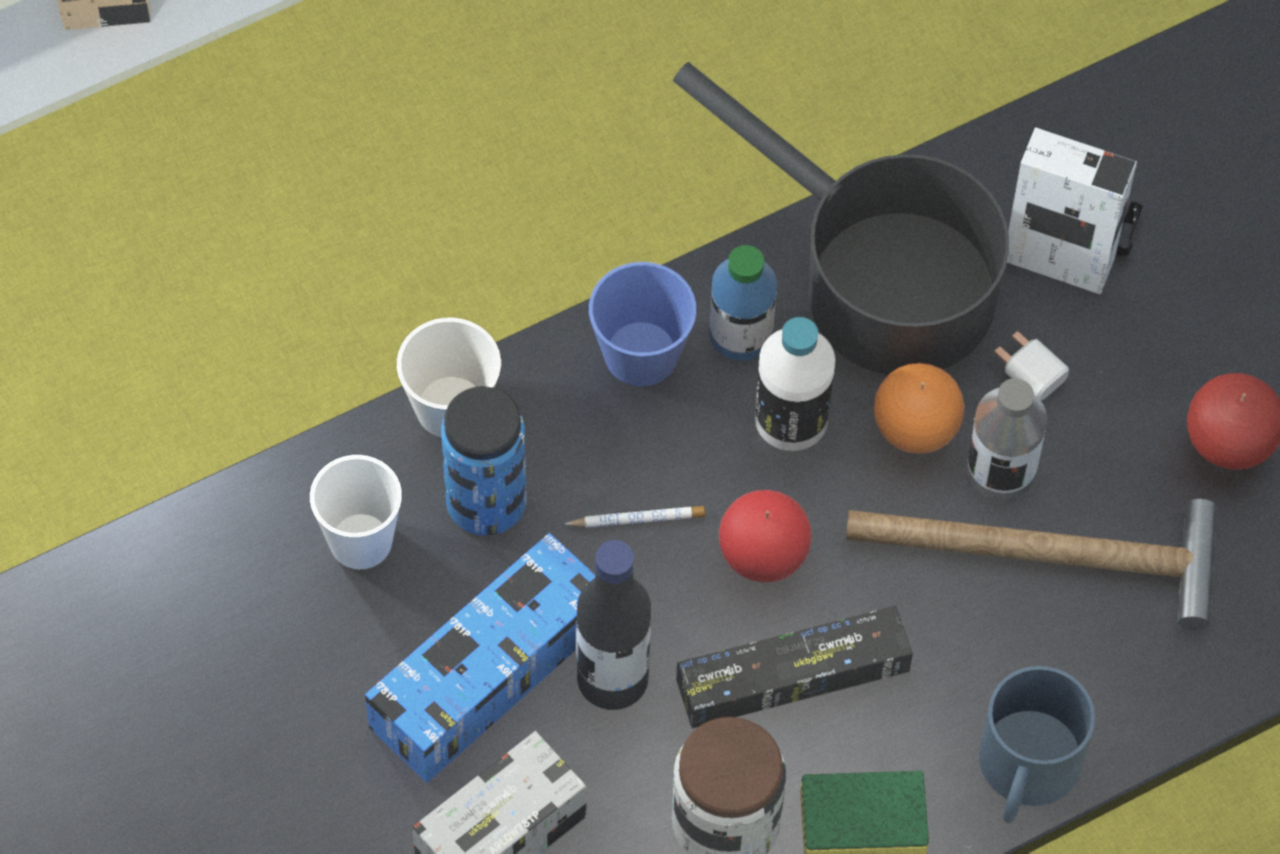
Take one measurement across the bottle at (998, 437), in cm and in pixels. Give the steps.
True size ≈ 5.9 cm
Edges: (972, 432), (1041, 446)
Size in pixels = √((1041 − 972)² + (446 − 432)²) = 70 px
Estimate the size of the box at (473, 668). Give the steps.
True size ≈ 21.9 cm
Edges: (388, 745), (586, 568)
Size in pixels = √((586 − 388)² + (745 − 568)²) = 266 px
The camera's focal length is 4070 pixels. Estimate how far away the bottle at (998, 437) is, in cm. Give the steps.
Distance from the camera = focal length × true size / size in pixels = 4070 × 5.9 / 70 = 343.0 cm
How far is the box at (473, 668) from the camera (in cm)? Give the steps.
Distance from the camera = focal length × true size / size in pixels = 4070 × 21.9 / 266 = 335.1 cm
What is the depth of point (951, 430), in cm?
344.8
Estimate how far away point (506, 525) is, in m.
3.436
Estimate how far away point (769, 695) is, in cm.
335.2
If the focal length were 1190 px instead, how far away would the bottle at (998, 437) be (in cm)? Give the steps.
Distance from the camera = focal length × true size / size in pixels = 1190 × 5.9 / 70 = 100.3 cm
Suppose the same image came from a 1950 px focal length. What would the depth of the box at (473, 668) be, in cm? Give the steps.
Distance from the camera = focal length × true size / size in pixels = 1950 × 21.9 / 266 = 160.5 cm
